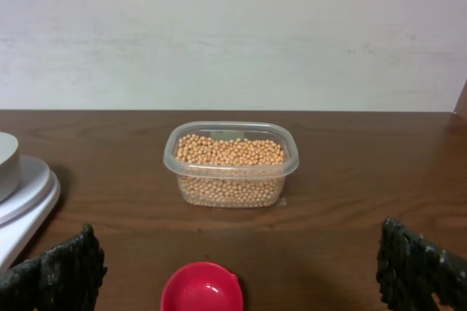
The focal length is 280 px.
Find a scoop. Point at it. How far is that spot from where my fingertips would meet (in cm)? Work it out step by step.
Where the fingertips would meet: at (233, 257), depth ≈ 9.5 cm
Scoop: at (201, 288), depth ≈ 23.8 cm
Forward = object depth - fingertip depth = 23.8 - 9.5 = 14.3 cm
Right of the fingertips ≈ -2.8 cm
Down from the fingertips ≈ 8.0 cm
Distance = sqrt(forward^2 + right^2 + down^2) = sqrt(14.3^2 + (-2.8)^2 + 8.0^2) = 16.6 cm
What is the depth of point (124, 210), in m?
0.345
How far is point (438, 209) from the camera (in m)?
0.360
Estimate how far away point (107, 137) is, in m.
0.502
